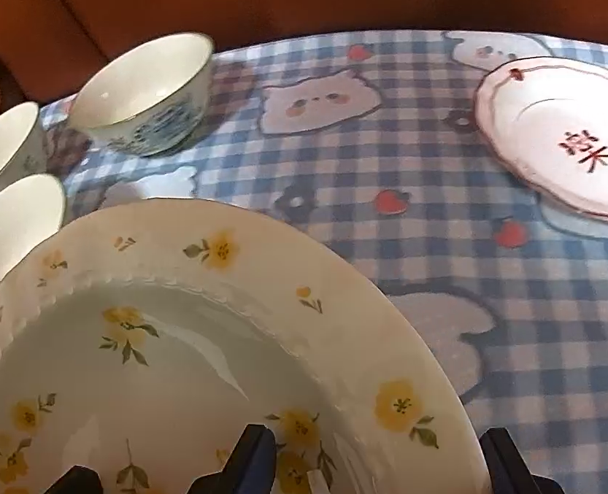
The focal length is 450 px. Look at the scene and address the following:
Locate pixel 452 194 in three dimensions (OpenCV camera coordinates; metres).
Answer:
(0.094, -0.036, 0.280)

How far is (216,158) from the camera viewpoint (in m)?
0.34

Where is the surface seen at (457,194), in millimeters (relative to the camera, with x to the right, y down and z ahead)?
(98, -36, 279)

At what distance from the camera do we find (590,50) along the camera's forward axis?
1.118ft

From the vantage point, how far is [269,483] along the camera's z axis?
99 millimetres

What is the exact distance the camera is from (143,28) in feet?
1.37

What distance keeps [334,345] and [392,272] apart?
16.0cm

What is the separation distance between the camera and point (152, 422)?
0.13 metres

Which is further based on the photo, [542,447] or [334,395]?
[542,447]

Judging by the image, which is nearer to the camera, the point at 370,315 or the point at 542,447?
the point at 370,315

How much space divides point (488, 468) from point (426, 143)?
0.26 m

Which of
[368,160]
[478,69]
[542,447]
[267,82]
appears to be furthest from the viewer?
[267,82]

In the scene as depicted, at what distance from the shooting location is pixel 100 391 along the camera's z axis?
137 millimetres

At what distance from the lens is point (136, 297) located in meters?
0.13

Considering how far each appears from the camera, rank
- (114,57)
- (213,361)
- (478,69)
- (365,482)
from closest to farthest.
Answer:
(365,482) < (213,361) < (478,69) < (114,57)

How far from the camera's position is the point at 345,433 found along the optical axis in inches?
3.69

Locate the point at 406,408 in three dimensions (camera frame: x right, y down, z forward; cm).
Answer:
(2.2, 3.5, 9.1)

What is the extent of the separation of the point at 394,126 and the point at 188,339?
0.25 m

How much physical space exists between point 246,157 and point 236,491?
28.3 centimetres

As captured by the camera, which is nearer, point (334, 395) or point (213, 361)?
point (334, 395)

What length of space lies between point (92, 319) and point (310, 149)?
0.23m

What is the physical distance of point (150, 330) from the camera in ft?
0.43

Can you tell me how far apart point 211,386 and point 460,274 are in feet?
0.55
